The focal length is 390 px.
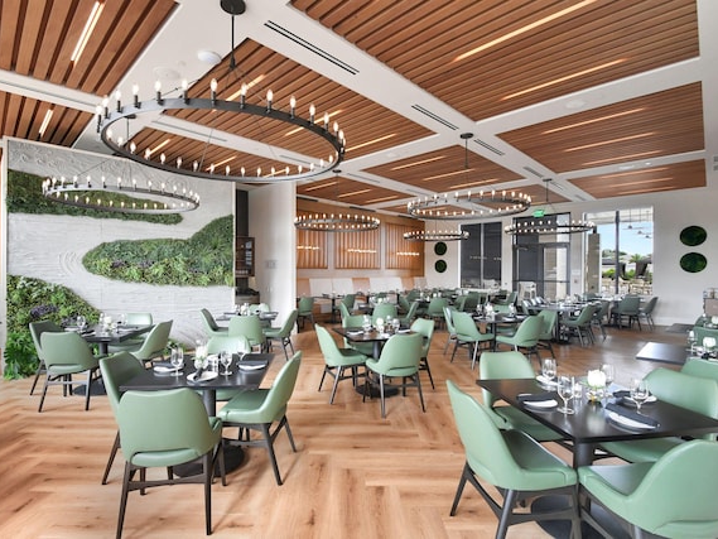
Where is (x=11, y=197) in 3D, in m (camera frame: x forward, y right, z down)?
(6.15, -5.61, -1.16)

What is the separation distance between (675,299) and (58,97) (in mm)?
15213

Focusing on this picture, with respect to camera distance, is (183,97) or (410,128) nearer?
(183,97)

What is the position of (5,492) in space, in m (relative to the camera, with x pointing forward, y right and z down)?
(2.86, -2.66, 1.68)

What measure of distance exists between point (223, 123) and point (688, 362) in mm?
6297

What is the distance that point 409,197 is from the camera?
12.3m

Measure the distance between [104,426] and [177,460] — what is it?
2.36 metres

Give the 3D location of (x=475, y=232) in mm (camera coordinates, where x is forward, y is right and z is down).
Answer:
(15907, 4680, -1482)

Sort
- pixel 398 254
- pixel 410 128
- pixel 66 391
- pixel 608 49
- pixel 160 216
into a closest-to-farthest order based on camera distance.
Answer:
1. pixel 608 49
2. pixel 66 391
3. pixel 410 128
4. pixel 160 216
5. pixel 398 254

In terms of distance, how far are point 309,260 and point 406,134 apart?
7.03 metres

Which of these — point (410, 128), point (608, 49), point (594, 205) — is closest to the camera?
point (608, 49)

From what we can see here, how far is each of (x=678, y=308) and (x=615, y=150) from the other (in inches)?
280

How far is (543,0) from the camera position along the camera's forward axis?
3340 mm

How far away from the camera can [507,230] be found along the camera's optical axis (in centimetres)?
1031

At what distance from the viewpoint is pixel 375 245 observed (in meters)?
15.0

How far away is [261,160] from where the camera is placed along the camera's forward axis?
26.2 ft

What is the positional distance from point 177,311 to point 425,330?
5.26 m

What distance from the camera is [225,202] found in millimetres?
8490

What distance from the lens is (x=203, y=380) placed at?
3.06m

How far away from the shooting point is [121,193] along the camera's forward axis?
7285 mm

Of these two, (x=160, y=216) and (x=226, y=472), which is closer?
(x=226, y=472)

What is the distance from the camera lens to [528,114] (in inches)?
223

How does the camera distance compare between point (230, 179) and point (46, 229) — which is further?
point (46, 229)
